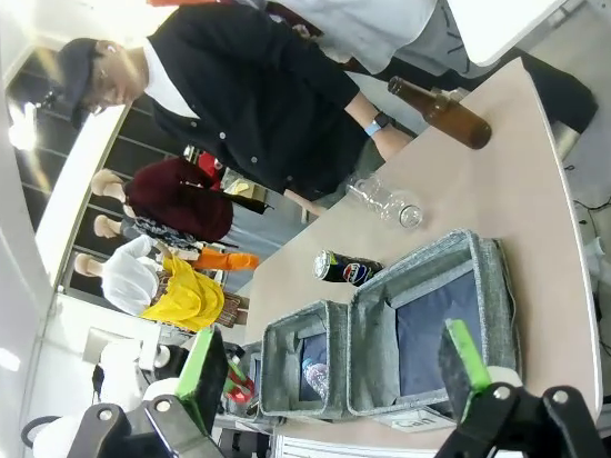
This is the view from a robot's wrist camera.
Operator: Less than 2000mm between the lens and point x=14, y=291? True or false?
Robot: False
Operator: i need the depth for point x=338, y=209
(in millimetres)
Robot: 1034mm
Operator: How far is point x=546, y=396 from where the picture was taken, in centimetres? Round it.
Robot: 9cm
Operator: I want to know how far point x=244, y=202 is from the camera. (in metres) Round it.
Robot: 2.56m
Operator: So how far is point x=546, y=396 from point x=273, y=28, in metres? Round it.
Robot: 0.93m
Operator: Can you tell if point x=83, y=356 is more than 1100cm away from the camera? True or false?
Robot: False
